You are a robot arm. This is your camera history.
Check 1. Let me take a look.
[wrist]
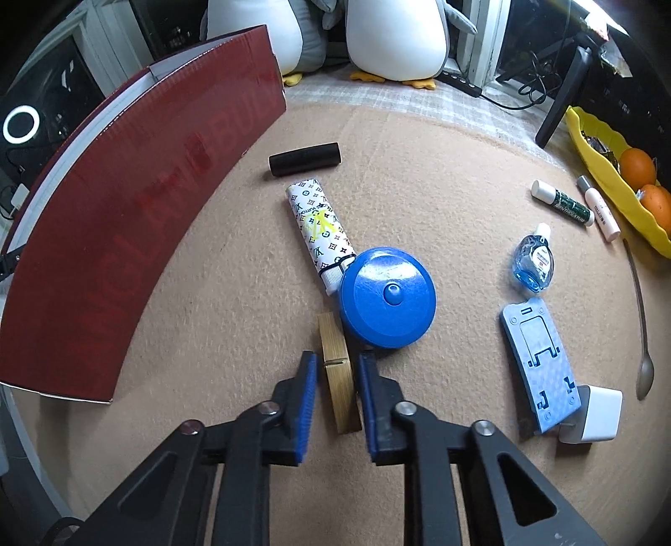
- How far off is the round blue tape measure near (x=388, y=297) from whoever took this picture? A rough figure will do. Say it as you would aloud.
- twelve centimetres
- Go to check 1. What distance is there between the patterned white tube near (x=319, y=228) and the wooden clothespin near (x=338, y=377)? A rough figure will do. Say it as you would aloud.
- eight centimetres
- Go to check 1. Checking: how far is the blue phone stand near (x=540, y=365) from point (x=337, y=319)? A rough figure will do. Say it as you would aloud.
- twelve centimetres
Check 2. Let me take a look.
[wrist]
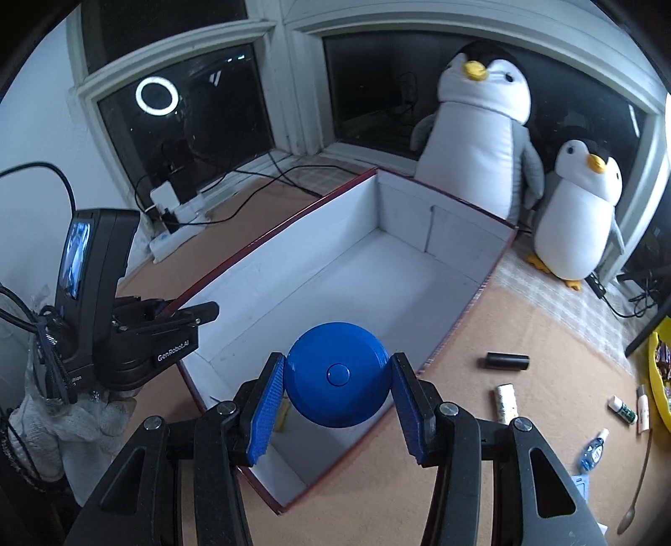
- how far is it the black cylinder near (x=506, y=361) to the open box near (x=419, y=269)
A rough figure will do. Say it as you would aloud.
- sixteen centimetres
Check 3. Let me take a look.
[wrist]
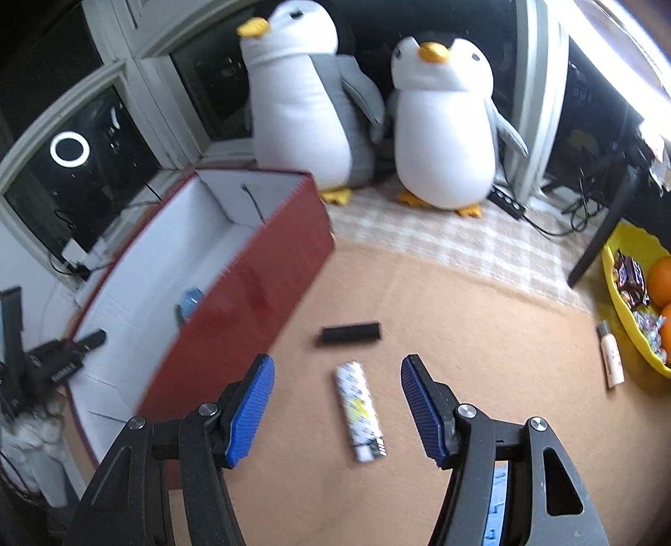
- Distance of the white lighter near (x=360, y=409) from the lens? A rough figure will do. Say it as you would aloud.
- nineteen centimetres
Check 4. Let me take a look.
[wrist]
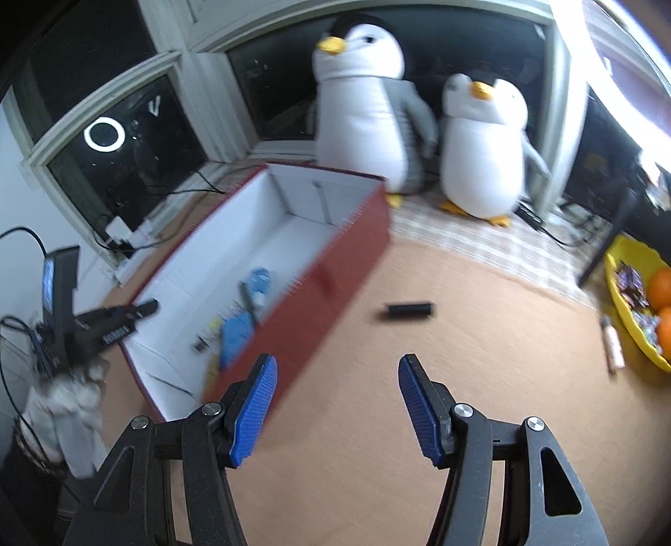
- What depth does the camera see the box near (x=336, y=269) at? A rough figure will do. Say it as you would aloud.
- twenty-three centimetres
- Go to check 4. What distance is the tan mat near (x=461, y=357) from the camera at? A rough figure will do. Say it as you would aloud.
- twenty-four centimetres
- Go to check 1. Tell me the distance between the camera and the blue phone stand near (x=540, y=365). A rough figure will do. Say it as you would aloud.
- eleven centimetres
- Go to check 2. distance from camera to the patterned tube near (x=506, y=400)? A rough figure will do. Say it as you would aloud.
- twenty centimetres
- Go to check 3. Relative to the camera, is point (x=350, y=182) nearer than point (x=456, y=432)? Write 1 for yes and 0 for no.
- 0
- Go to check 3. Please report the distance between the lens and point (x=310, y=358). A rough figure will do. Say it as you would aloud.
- twenty-three centimetres
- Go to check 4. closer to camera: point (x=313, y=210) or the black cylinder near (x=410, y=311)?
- the black cylinder near (x=410, y=311)
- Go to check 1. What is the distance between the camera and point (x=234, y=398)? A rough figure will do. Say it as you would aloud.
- twelve centimetres
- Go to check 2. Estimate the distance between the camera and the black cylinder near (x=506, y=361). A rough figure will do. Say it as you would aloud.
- twenty-two centimetres
